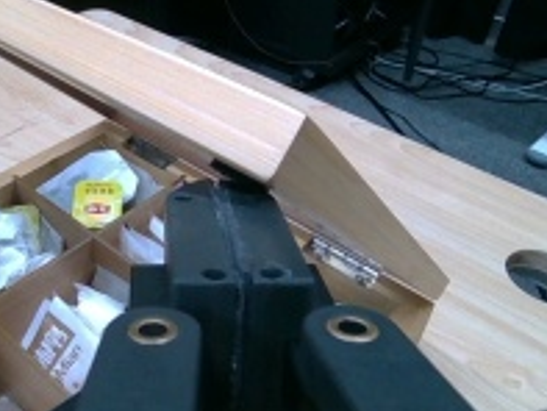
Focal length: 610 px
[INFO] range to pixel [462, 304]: 40.5 cm.
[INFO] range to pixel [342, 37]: 198.7 cm.
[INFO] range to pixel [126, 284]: 29.7 cm.
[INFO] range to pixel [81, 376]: 26.6 cm.
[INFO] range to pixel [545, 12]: 226.0 cm.
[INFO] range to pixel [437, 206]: 47.8 cm.
